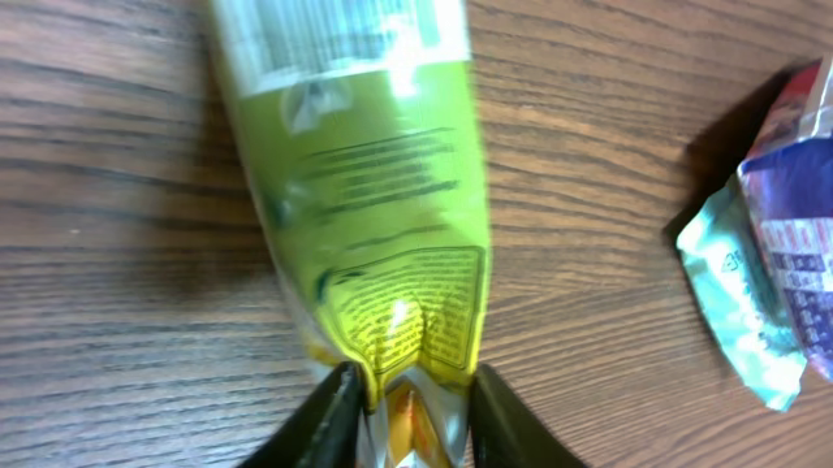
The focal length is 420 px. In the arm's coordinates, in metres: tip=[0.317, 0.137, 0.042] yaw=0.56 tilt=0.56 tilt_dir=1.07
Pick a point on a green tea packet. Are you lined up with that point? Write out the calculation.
Green tea packet: pixel (742, 307)
Where the gripper would land: (341, 317)
Gap right in the image ≈ 0.214 m
Gap up in the image ≈ -0.027 m (as if seen from straight overhead; perspective puts the point's pixel above the landing spot)
Image right, in the arm's axes = (cos(yaw), sin(yaw)) = (cos(0.56), sin(0.56)) = (0.847, 0.531)
Image up, in the arm's axes = (-sin(yaw), cos(yaw)) = (-0.531, 0.847)
Move = gap right * image right + gap up * image up = 0.214 * (0.847, 0.531) + (-0.027) * (-0.531, 0.847) = (0.196, 0.091) m
Goal = tip + move = (0.317, 0.137) + (0.196, 0.091) = (0.513, 0.228) m
Length of the move = sqrt(0.196^2 + 0.091^2) = 0.216 m
Lined up (within 0.02 m)? 0.216 >= 0.02, so no
